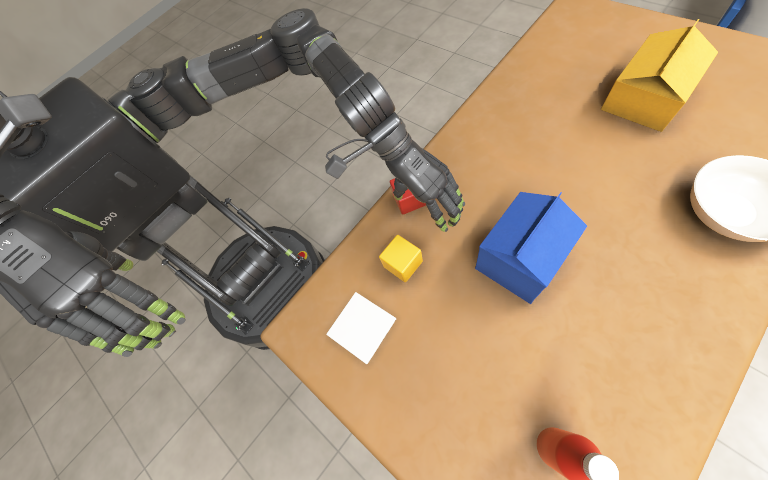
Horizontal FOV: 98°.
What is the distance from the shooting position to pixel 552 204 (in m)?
0.52

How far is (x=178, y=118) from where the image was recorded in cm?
71.8

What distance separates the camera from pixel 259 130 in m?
2.15

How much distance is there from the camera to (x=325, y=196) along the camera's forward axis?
184.3cm

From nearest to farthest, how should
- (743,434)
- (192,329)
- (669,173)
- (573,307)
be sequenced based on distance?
(573,307) < (669,173) < (743,434) < (192,329)

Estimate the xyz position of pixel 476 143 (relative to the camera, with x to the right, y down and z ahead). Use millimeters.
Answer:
(217, -226, 783)

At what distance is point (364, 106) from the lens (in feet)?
1.57

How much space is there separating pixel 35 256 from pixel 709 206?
97.9 centimetres

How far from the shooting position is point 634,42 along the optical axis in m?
0.83

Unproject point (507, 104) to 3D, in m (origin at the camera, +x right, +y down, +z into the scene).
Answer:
(0.302, -0.331, 0.815)

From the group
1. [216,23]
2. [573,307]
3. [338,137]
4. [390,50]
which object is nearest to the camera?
[573,307]

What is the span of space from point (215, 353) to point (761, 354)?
220.0cm

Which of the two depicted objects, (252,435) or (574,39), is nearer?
(574,39)

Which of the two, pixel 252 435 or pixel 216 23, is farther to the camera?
pixel 216 23

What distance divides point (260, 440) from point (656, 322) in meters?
1.45

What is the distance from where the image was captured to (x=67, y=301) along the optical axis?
0.996 feet

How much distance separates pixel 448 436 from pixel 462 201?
39.8 cm

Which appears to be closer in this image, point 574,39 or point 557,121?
point 557,121

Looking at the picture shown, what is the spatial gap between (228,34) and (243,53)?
8.444 ft

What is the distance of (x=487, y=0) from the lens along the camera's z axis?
2302mm

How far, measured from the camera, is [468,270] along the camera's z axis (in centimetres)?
65.9

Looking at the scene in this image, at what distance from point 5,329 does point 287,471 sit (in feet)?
6.00

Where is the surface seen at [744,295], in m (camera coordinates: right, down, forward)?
(0.605, 0.093, 0.561)
